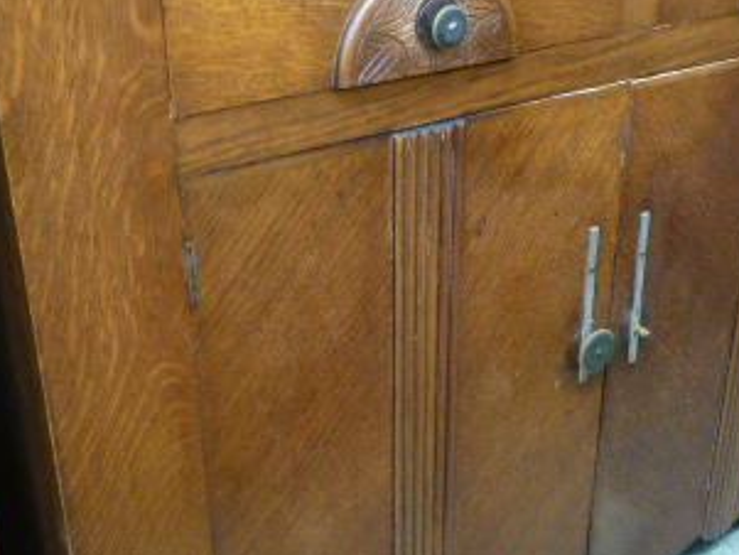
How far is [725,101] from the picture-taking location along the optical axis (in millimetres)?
1247

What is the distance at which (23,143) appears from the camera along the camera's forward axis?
81 cm

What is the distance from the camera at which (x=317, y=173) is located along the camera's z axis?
964mm

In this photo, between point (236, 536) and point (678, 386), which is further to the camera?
point (678, 386)

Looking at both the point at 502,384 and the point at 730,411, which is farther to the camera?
the point at 730,411

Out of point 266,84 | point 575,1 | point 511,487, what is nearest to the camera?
point 266,84

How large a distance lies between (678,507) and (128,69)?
101cm

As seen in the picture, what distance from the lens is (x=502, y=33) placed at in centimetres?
101

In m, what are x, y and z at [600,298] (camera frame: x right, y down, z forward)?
(0.26, 0.02, 1.23)

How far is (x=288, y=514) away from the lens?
1081 mm

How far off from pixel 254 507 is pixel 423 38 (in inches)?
17.9

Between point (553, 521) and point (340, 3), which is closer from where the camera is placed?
point (340, 3)

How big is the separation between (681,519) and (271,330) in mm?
789

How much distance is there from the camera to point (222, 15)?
0.86 m

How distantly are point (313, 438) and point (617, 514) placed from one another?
54 cm

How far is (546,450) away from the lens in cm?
128

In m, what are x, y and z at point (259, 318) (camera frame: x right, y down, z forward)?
(-0.10, 0.04, 0.98)

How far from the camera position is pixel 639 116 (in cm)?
117

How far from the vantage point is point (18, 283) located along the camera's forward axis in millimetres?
870

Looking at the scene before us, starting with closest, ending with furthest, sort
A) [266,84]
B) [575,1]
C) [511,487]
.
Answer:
[266,84]
[575,1]
[511,487]

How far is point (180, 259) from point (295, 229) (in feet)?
0.36

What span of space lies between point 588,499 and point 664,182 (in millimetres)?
410

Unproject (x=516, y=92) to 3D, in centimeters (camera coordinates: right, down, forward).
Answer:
(14, -17, 106)
